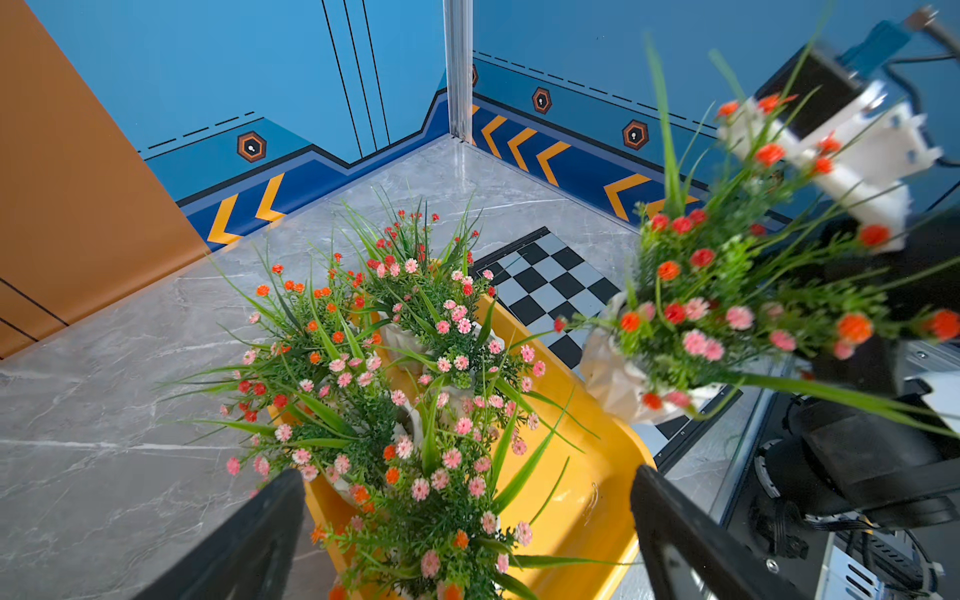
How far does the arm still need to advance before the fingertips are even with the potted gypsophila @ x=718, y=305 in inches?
The fingertips would draw even with the potted gypsophila @ x=718, y=305 after a forward move of 3.4 inches.

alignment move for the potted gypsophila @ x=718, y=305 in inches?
Before approaching the potted gypsophila @ x=718, y=305, the arm must first move 4.9 inches to the right and 0.3 inches up.

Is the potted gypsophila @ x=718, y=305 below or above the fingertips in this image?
The potted gypsophila @ x=718, y=305 appears above the fingertips in the image.

